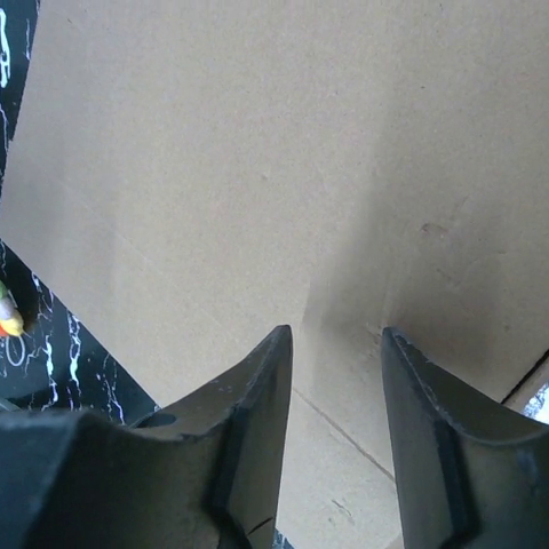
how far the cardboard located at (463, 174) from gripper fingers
Around 65mm.
